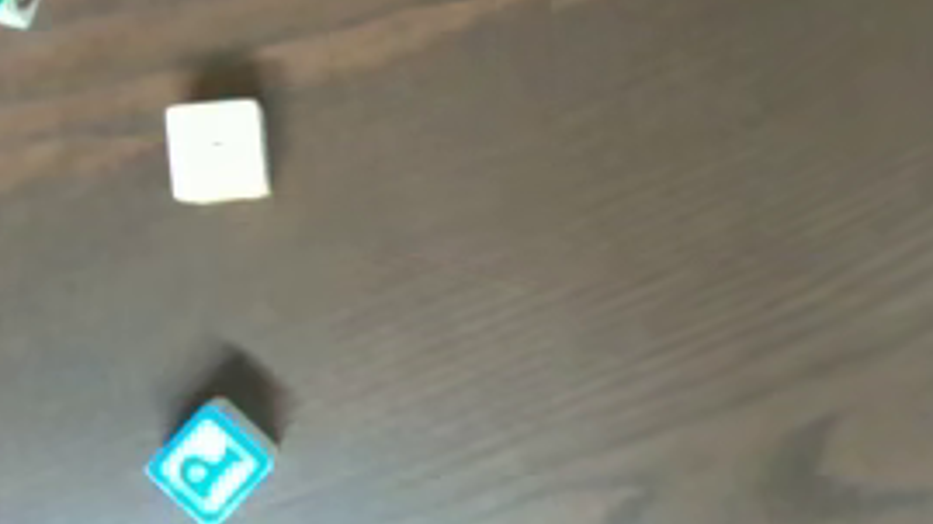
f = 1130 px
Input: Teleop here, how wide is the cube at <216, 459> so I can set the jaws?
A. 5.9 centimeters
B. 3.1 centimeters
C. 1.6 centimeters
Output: B
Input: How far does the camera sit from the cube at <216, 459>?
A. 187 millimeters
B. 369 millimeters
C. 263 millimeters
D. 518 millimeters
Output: B
